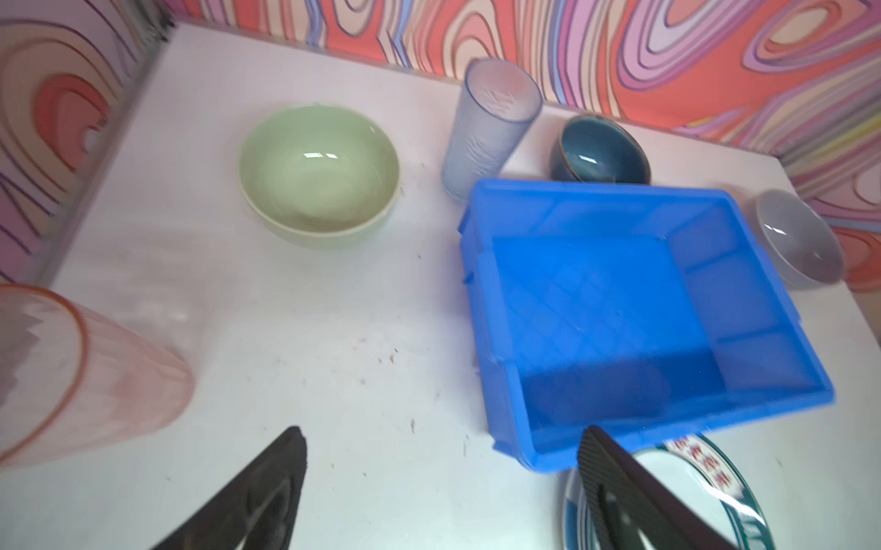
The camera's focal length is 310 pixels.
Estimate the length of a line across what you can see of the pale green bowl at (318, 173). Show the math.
Real span ≈ 15.2 cm
Edge pixels: (239, 168), (398, 168)
Apparent span = 398 - 239 = 159 px
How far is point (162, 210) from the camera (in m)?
0.320
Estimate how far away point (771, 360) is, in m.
0.350
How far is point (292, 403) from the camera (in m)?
0.284
